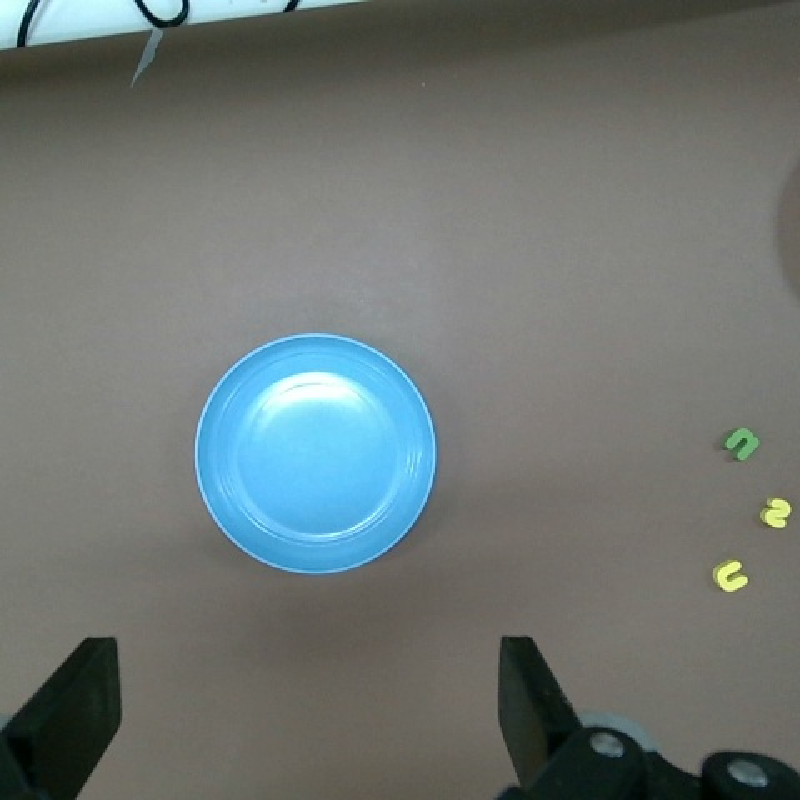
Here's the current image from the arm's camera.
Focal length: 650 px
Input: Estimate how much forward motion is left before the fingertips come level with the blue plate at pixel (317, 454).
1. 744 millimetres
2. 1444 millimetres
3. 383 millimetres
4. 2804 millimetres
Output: 3
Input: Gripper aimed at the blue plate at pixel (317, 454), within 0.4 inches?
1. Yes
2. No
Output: 2
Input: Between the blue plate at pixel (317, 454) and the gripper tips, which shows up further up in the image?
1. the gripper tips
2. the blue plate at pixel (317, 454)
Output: 2
